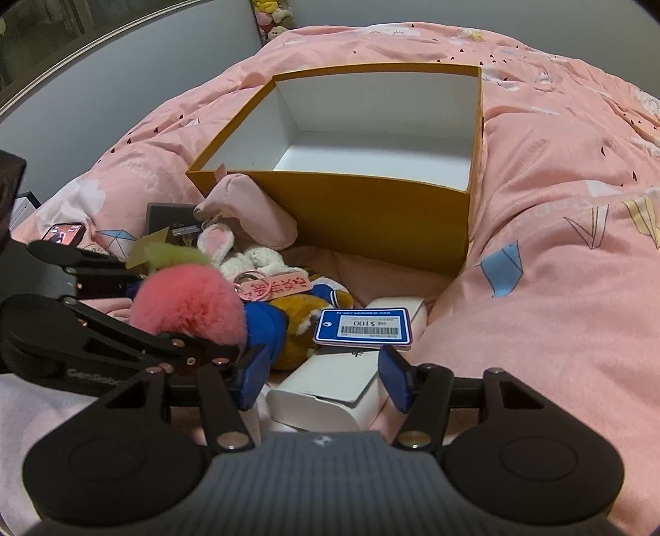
Once the picture is given a quarter turn to the left, is the phone positioned higher or lower than the bunny plush?
lower
Viewing this photo on a small screen that starts at the top and scrolls down, which of the blue price tag at (363,328) or the phone comes into view last?
the blue price tag
If a tape measure were stretched from the bunny plush to the phone, which way would it unroll in the image, right or left?
left
